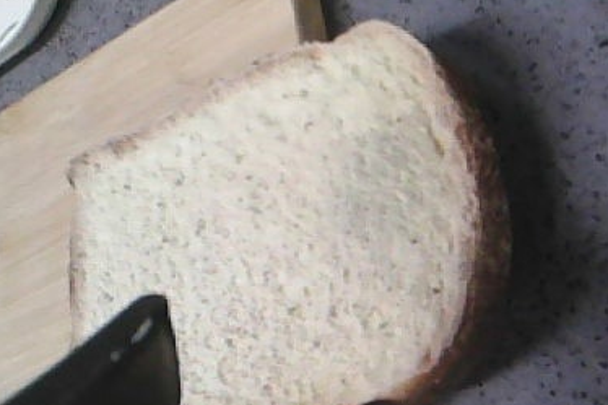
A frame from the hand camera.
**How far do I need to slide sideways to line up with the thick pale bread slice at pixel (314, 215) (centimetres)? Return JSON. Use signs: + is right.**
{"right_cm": -2.6}

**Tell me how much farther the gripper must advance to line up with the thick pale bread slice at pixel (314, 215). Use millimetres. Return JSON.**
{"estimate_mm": 83}

